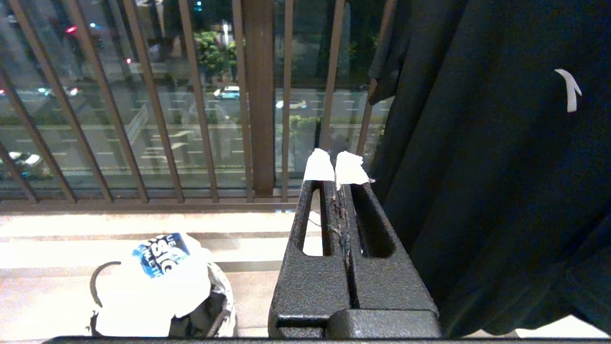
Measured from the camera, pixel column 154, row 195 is 119 cm away.
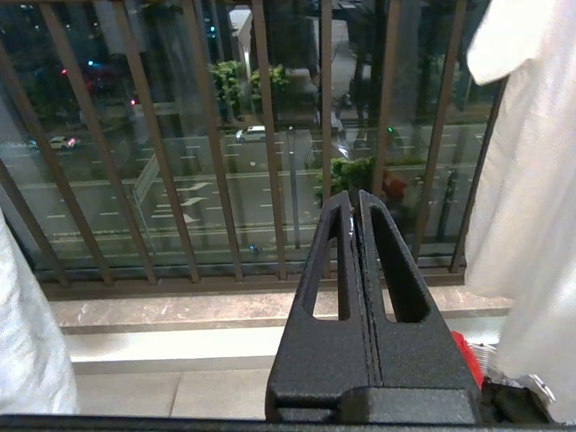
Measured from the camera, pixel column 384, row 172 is 100 cm away.
